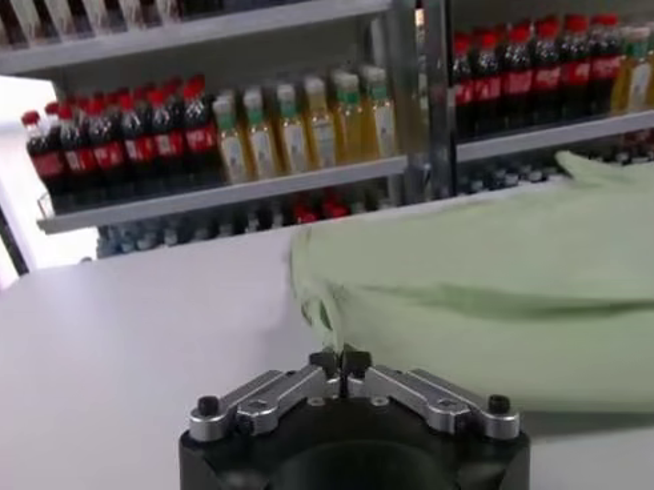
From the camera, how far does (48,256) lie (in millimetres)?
1621

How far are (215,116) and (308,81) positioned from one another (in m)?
0.23

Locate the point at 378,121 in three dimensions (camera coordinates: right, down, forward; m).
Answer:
(0.121, -0.288, 1.033)

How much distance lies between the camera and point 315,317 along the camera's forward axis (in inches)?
13.66

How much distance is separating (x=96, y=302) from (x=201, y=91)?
2.287ft

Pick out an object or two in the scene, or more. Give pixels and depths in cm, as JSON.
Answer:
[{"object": "shirt", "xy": [525, 280], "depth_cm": 36.9}]

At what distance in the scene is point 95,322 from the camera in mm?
398

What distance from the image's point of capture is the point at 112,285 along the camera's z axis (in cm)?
46.4

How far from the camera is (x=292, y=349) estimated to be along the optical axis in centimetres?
32.8

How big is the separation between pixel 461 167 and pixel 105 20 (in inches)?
38.62

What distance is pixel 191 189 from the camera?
1044mm

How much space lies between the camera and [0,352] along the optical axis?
37.0 centimetres

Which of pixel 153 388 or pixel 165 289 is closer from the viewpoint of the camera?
pixel 153 388

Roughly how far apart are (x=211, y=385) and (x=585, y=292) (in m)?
0.29

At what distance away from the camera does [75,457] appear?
0.843ft

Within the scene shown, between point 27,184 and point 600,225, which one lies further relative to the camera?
point 27,184

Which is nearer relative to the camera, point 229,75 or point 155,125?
point 155,125

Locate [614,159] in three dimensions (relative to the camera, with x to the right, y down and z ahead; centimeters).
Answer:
(82.6, -24.6, 127.1)
